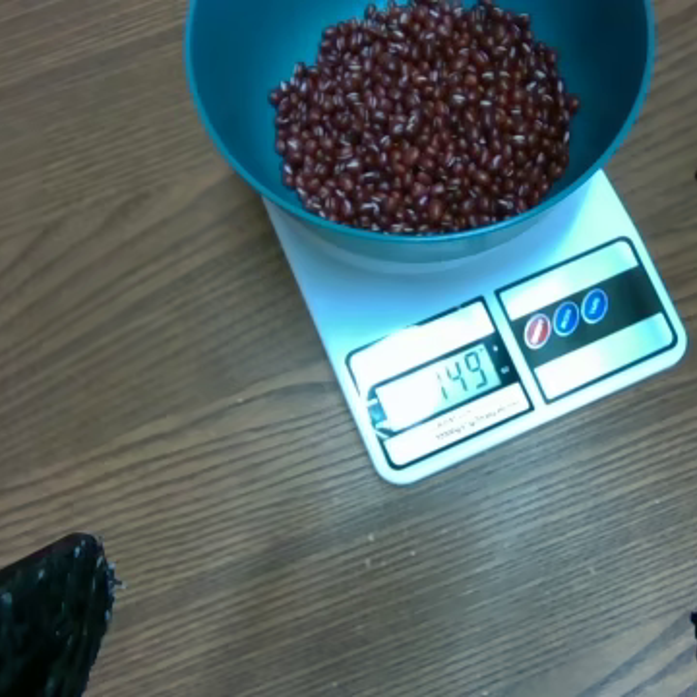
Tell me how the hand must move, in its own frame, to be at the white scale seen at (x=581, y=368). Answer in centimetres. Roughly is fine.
7 cm to the right; 6 cm down; 18 cm forward

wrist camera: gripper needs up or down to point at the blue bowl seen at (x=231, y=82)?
Up

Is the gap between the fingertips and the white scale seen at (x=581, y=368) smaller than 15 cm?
No

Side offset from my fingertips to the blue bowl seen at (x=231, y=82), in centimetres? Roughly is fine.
7 cm to the left

